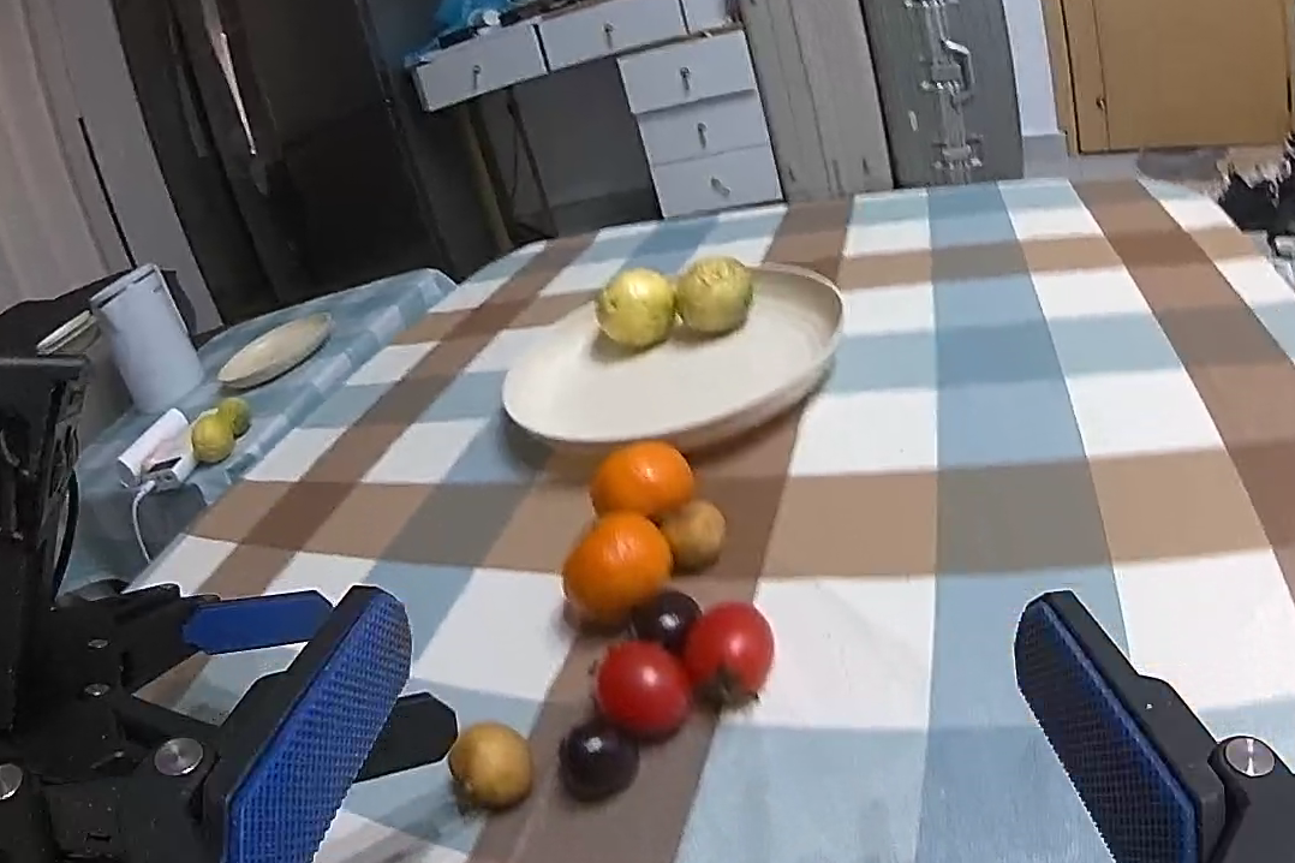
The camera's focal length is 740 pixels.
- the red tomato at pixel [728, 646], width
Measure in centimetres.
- Around 2.8 centimetres.
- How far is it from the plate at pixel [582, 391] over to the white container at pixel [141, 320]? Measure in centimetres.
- Around 98.3 centimetres.
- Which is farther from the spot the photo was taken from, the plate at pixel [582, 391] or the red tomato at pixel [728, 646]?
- The plate.
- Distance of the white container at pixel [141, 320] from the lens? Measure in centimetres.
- Around 92.4 centimetres.
